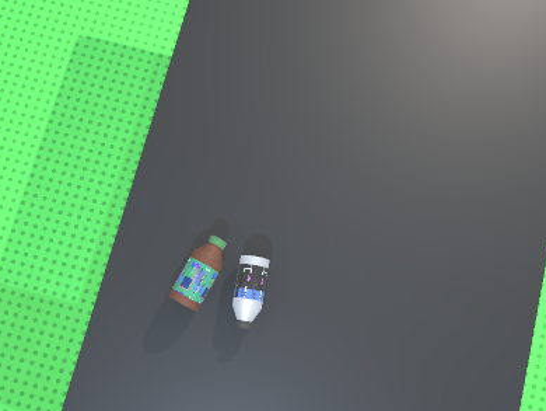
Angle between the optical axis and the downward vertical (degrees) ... 15
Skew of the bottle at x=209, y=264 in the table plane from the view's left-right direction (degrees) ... 61
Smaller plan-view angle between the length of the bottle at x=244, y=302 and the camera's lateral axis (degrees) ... 81
